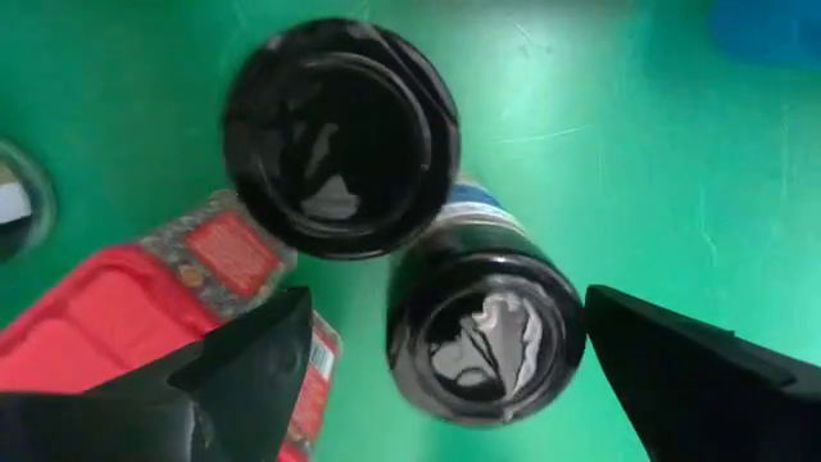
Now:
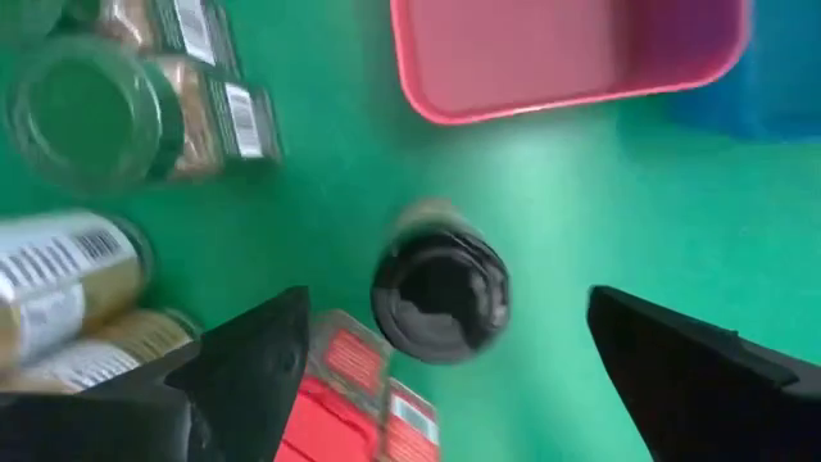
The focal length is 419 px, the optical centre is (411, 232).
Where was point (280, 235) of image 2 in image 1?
[169, 67]
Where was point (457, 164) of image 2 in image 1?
[432, 27]
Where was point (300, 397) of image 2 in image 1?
[115, 275]
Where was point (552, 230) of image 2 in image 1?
[532, 148]
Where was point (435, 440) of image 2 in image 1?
[327, 375]
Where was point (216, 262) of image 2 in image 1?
[70, 84]
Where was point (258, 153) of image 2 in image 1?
out of view
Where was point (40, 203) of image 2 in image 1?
out of view
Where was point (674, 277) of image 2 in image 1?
[656, 242]
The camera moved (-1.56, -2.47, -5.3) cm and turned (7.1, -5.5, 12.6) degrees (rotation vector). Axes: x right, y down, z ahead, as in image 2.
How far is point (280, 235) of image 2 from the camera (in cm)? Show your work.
In image 1: (169, 67)
Lens distortion: small
Without the rotation = (169, 67) rotated by (-7.1, 5.5, -12.6) degrees = (204, 178)
Parallax in x = 204 - 280 = -76 px
Pixels from centre = 204 - 411 = -207 px
Depth = (focal length * move right - pixels from centre * move ahead) / parallax = (419 * (-1.56) - (-207) * (-5.3)) / (-76) = (-653.64 - 1097.1) / (-76) = -1750.74 / (-76) = 23.0 cm
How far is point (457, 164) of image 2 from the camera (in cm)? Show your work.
In image 1: (432, 27)
Lens distortion: small
Without the rotation = (432, 27) rotated by (-7.1, 5.5, -12.6) degrees = (432, 83)
Parallax in y = 83 - 164 = -81 px
Pixels from centre = 83 - 232 = -149 px
Depth = (focal length * move down - pixels from centre * move ahead) / parallax = (419 * (-2.47) - (-149) * (-5.3)) / (-81) = (-1034.93 - 789.7) / (-81) = -1824.63 / (-81) = 22.5 cm
